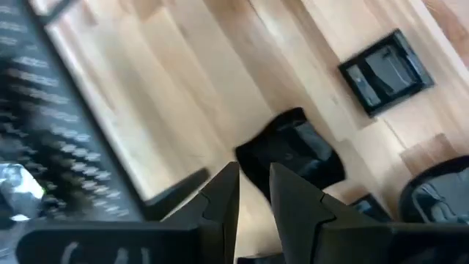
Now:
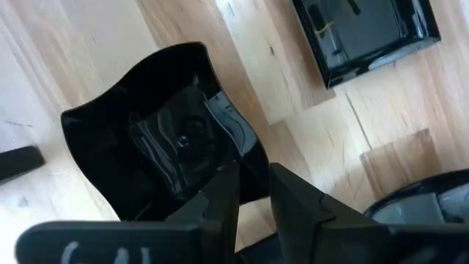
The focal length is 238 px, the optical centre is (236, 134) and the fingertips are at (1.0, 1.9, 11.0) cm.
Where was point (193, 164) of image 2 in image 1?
[297, 168]
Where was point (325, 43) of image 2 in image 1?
[365, 93]
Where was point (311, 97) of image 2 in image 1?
[361, 123]
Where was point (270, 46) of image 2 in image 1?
[332, 98]
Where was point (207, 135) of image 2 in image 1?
[303, 151]
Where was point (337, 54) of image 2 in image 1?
[373, 98]
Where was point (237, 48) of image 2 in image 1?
[314, 102]
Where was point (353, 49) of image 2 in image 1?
[382, 94]
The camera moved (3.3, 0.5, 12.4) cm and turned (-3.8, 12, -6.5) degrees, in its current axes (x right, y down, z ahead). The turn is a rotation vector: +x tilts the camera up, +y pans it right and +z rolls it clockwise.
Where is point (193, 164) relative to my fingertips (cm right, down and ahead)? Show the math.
Match in image 1: (297, 168)
Lens distortion: small
Without the rotation = (297, 168) rotated by (3.8, -12, 6.5) degrees = (243, 155)
Shift in x = 243 - 193 = 50 px
Pixels from centre = 243 - 236 = 7 px
Depth = (focal length * move right - pixels from centre * move ahead) / shift = (238 * 3.3 - 7 * 12.4) / 50 = (785.4 - 86.8) / 50 = 698.6 / 50 = 14.0 cm
Right of the camera = (x - centre x) * depth / focal length = (193 - 236) * 14.0 / 238 = -2.5 cm
Down from the camera = (y - centre y) * depth / focal length = (164 - 134) * 14.0 / 238 = 1.8 cm
From the fingertips = (right, down, depth) - fingertips = (-2.5, 1.8, 14.0) - (1.0, 1.9, 11.0) = (-3.5, -0.1, 3.0) cm
Is that point where the fingertips would close? no
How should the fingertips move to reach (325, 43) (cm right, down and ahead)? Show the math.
Match in image 1: (365, 93)
Lens distortion: small
Without the rotation = (365, 93) rotated by (3.8, -12, 6.5) degrees = (312, 92)
Shift in y = 92 - 43 = 49 px
Pixels from centre = 92 - 134 = -42 px
Depth = (focal length * move down - pixels from centre * move ahead) / shift = (238 * 0.5 - (-42) * 12.4) / 49 = (119 - (-520.8)) / 49 = 639.8 / 49 = 13.1 cm
Right of the camera = (x - centre x) * depth / focal length = (325 - 236) * 13.1 / 238 = 4.9 cm
Down from the camera = (y - centre y) * depth / focal length = (43 - 134) * 13.1 / 238 = -5.0 cm
From the fingertips = (right, down, depth) - fingertips = (4.9, -5.0, 13.1) - (1.0, 1.9, 11.0) = (3.9, -6.9, 2.1) cm
Is that point where the fingertips would close? no
